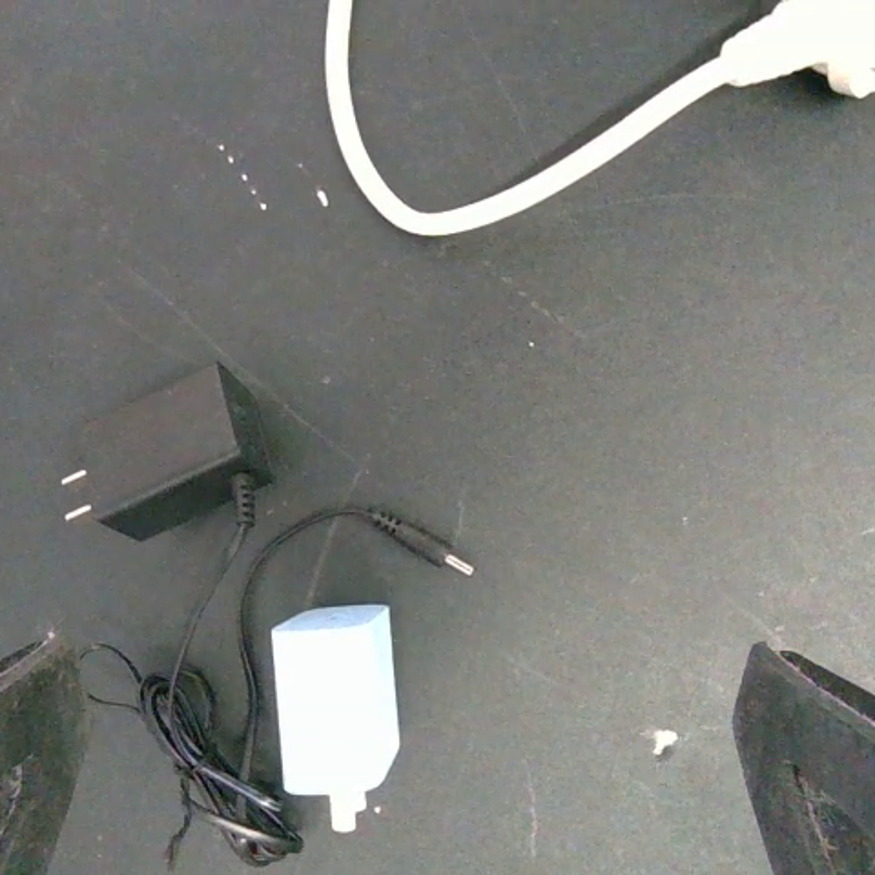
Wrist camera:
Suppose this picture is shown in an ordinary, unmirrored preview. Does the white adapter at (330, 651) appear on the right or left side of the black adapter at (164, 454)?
right
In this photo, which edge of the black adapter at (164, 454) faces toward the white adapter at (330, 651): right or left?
right
